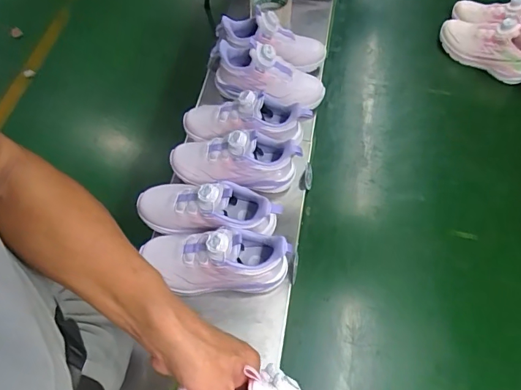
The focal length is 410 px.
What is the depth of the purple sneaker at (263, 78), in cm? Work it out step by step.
Edges: (216, 70), (325, 90)
Real size across the line of sight ≈ 20.5 cm
Size in the image = sqrt((325 - 216)^2 + (90 - 70)^2) = 111 px
Distance = focal length * real size / size in the image = 410 * 20.5 / 111 = 75.7 cm
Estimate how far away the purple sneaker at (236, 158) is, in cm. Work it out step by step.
Edges: (171, 152), (295, 166)
Real size across the line of sight ≈ 20.5 cm
Size in the image = sqrt((295 - 171)^2 + (166 - 152)^2) = 125 px
Distance = focal length * real size / size in the image = 410 * 20.5 / 125 = 67.2 cm
